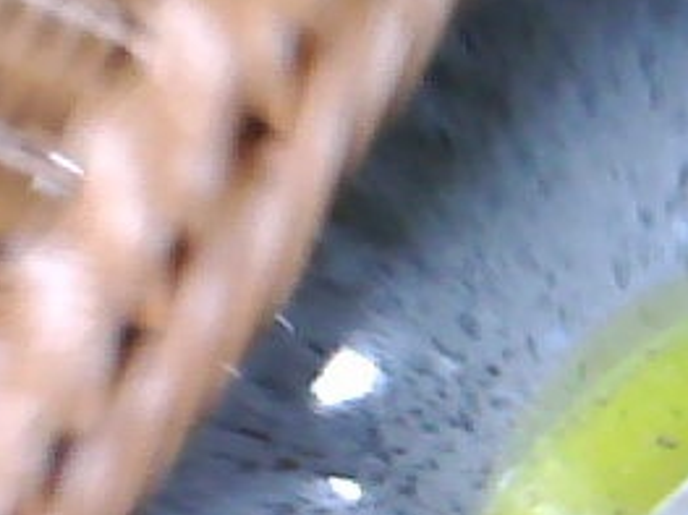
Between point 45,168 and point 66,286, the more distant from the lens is point 45,168.
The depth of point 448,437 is 198 millimeters.
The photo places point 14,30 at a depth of 195 millimeters.
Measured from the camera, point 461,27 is 194 millimeters away.
